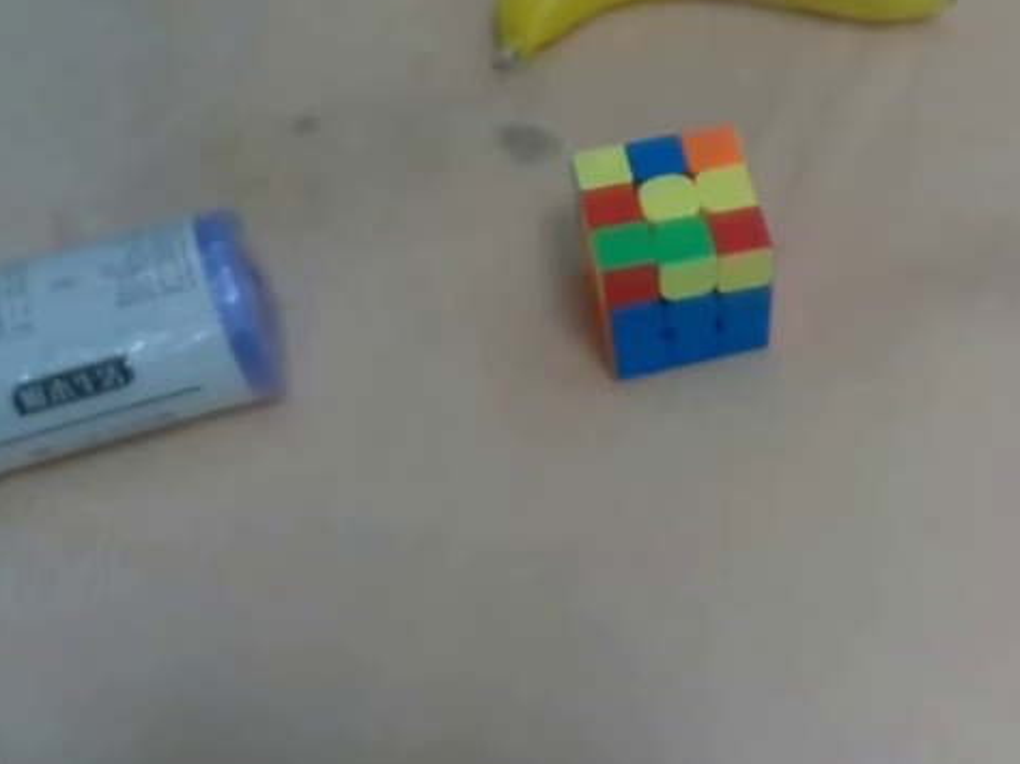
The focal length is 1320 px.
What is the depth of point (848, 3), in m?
0.547
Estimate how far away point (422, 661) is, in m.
0.402
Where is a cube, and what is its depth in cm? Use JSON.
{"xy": [678, 242], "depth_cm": 41.9}
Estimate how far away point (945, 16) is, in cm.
55.5
